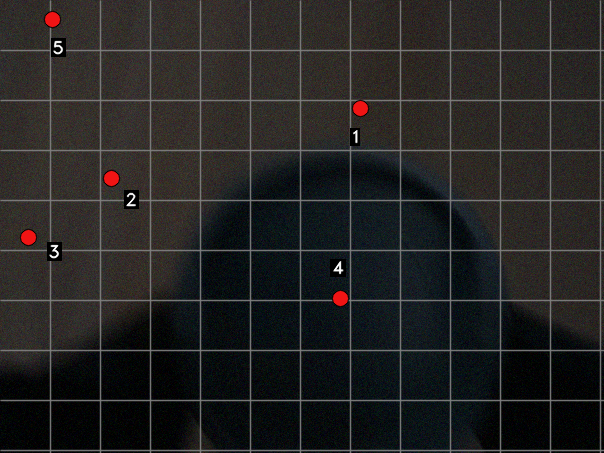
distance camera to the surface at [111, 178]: 302 mm
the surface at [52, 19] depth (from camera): 315 mm
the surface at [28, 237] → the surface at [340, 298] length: 286 mm
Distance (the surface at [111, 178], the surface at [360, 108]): 197 mm
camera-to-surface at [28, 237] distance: 293 mm
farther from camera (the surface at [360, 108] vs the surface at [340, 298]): The surface at [360, 108]
